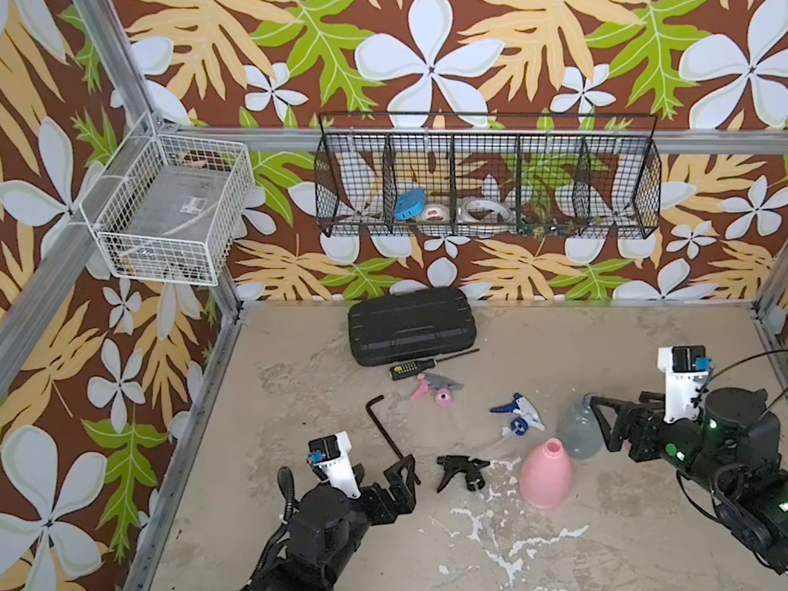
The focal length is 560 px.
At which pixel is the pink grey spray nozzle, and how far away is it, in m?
(443, 388), 1.068 m
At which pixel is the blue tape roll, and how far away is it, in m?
(410, 205), 0.969 m
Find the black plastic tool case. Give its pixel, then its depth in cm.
(419, 323), 111.4 cm
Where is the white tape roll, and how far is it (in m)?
(486, 209), 1.006 m
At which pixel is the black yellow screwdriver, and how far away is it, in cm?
(410, 368), 109.7 cm
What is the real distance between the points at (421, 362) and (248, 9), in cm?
63.9
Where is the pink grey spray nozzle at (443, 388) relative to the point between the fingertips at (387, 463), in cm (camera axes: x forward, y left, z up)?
22.4, -7.5, 10.1
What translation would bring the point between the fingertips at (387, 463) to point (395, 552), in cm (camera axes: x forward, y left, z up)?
6.3, -0.4, -15.8
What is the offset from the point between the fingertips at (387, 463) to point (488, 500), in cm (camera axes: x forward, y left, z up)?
9.8, -15.8, -8.2
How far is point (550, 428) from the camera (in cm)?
102.2
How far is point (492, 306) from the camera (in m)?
1.24
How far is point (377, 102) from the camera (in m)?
0.92
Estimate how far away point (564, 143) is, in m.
0.94
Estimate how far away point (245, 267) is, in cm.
119.6
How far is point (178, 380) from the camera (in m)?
1.06
